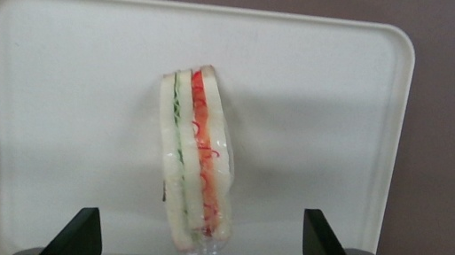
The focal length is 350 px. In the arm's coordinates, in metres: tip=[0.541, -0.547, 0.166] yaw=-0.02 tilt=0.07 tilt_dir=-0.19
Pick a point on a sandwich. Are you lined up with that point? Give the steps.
Sandwich: at (197, 162)
Spot straight below the gripper: (204, 149)
Error right in the picture ≈ -0.006 m
Error up in the picture ≈ -0.009 m
Picture right, in the arm's axes = (cos(yaw), sin(yaw)) = (cos(-0.02), sin(-0.02)) = (1.000, -0.020)
Picture up, in the arm's axes = (-sin(yaw), cos(yaw)) = (0.020, 1.000)
Move = error right × picture right + error up × picture up = -0.006 × (1.000, -0.020) + (-0.009) × (0.020, 1.000) = (-0.006, -0.009) m
New position = tip + move = (0.541, -0.547) + (-0.006, -0.009) = (0.535, -0.556) m
Length of the move = √((-0.006)² + (-0.009)²) = 0.011 m
Lined up (within 0.02 m)? 0.011 < 0.02, so yes
